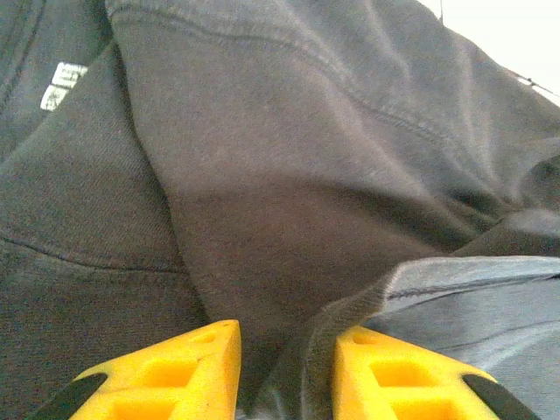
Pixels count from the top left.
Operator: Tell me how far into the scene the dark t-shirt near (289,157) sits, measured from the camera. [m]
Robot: 0.136
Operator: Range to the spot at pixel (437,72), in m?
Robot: 0.182
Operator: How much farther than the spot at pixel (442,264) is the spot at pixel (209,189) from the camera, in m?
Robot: 0.029
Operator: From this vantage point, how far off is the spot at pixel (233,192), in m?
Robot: 0.124
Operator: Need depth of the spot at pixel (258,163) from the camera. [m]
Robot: 0.130
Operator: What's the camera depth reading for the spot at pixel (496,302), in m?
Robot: 0.124
